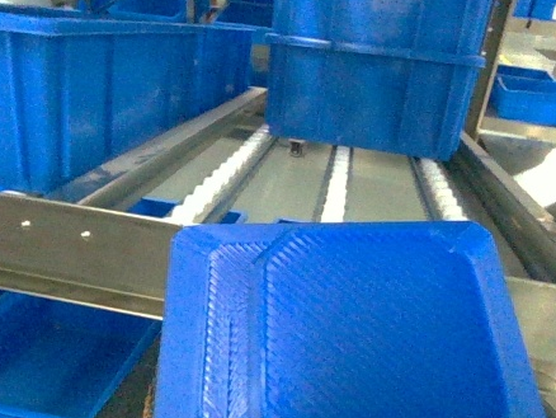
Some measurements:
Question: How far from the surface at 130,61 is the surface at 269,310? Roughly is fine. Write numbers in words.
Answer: six hundred twenty-eight millimetres

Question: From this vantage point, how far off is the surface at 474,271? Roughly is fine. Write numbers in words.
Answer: sixty-six millimetres

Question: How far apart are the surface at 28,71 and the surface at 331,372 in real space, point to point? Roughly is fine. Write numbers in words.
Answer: four hundred ninety-one millimetres

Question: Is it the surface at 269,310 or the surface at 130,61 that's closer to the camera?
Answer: the surface at 269,310

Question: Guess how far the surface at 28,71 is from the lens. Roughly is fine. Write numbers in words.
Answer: four hundred sixty-seven millimetres

